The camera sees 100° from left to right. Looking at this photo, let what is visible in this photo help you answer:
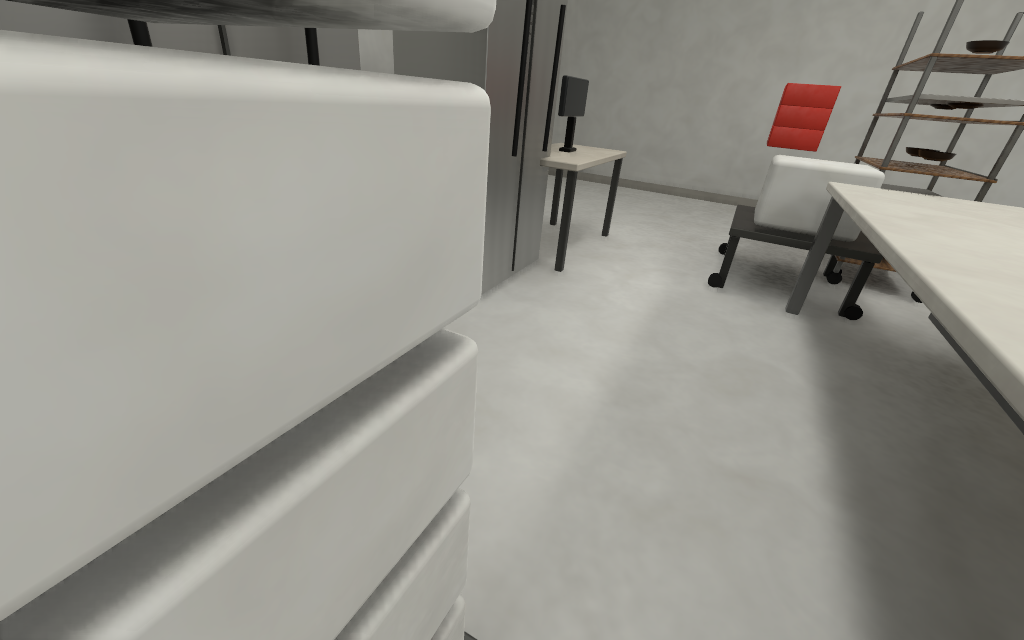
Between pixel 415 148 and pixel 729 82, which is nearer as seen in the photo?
pixel 415 148

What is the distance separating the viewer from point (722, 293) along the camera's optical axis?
10.384 feet

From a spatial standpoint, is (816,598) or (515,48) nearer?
(816,598)

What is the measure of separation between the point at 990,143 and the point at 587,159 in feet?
17.070

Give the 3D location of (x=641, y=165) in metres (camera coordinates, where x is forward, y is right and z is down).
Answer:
(6.662, 2.001, -2.388)

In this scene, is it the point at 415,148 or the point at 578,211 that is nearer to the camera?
the point at 415,148

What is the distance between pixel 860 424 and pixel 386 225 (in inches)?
92.21

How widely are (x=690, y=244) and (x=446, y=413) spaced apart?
424.7cm

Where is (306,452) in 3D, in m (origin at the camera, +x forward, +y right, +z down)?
(0.355, -0.169, 0.109)

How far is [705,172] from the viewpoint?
6.293m

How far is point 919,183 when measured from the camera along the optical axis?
207.36 inches

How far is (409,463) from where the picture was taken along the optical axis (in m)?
0.468

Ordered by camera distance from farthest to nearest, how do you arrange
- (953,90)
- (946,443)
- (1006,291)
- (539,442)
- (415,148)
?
(953,90), (946,443), (539,442), (1006,291), (415,148)

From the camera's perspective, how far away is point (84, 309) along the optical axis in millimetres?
185

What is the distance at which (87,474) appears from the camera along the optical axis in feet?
0.665

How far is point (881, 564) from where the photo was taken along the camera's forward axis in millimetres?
1310

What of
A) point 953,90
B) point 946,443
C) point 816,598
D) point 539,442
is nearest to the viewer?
point 816,598

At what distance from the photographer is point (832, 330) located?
9.031 feet

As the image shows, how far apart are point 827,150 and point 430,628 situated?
22.856ft

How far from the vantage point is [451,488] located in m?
0.588

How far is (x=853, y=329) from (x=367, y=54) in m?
4.146

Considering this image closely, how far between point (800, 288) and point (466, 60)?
8.186 ft

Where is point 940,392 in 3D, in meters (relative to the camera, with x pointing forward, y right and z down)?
(2.200, 2.187, 0.370)
